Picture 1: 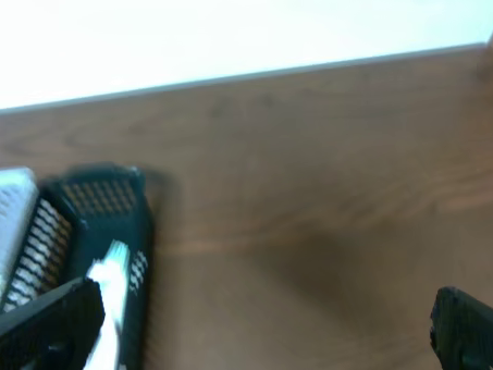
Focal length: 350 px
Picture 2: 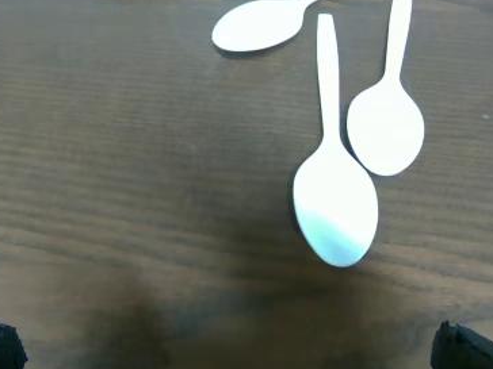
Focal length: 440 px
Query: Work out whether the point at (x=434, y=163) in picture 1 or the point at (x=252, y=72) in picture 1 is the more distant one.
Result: The point at (x=252, y=72) in picture 1, by depth.
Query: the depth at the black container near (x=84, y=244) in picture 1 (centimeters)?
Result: About 46 cm from the camera.
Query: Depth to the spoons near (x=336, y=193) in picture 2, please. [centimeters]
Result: 21 cm from the camera.
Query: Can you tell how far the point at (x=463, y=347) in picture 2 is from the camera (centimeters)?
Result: About 9 cm from the camera.
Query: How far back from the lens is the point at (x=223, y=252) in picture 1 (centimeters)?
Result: Roughly 45 cm from the viewpoint.
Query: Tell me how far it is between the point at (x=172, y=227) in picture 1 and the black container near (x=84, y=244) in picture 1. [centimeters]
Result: Approximately 11 cm.
